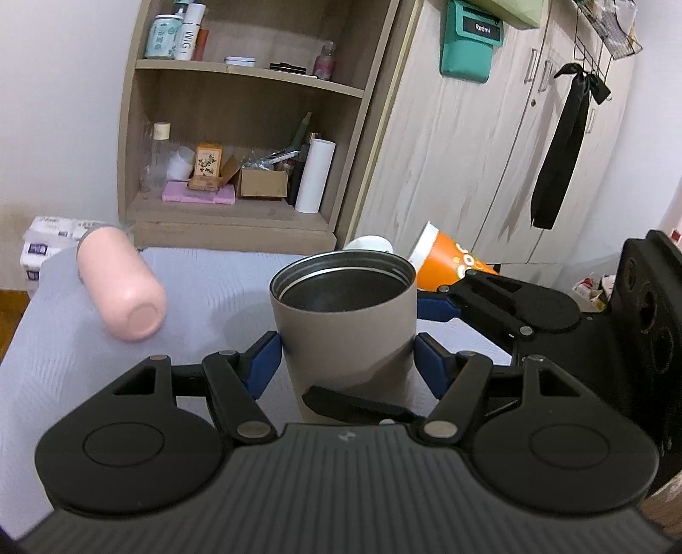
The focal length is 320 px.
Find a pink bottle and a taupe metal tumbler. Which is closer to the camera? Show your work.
Pink bottle: pixel (123, 286), depth: about 19.2 cm
Taupe metal tumbler: pixel (345, 324), depth: about 12.2 cm
Depths: 12.2 < 19.2
Closer: taupe metal tumbler
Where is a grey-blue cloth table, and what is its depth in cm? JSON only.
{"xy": [213, 290], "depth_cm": 29.9}
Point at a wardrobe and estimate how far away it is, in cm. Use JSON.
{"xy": [490, 149], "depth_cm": 68.8}
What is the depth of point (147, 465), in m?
0.04
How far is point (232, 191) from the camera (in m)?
0.72
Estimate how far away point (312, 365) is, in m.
0.13
